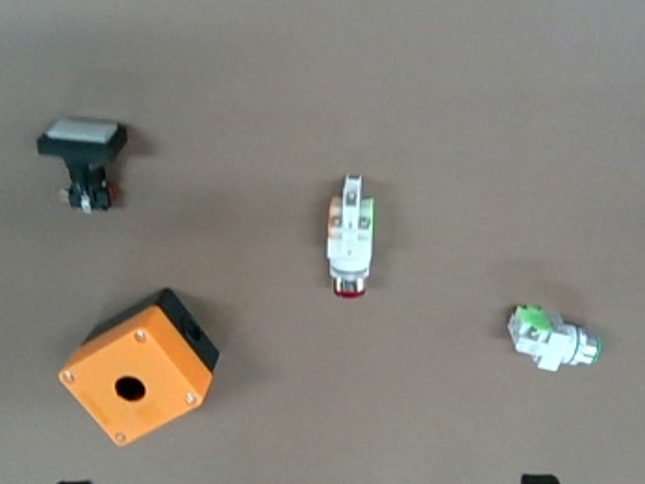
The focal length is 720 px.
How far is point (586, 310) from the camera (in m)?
0.54
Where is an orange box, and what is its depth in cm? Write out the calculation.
Location: (139, 371)
Edge pixels: (88, 410), (199, 327)
Size in the image = sqrt((199 - 88)**2 + (410 - 327)**2) = 139 px
Real size ~ 9.6 cm
Distance = focal length * real size / size in the image = 720 * 9.6 / 139 = 49.7 cm
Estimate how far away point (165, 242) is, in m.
0.53
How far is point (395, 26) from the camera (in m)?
0.47
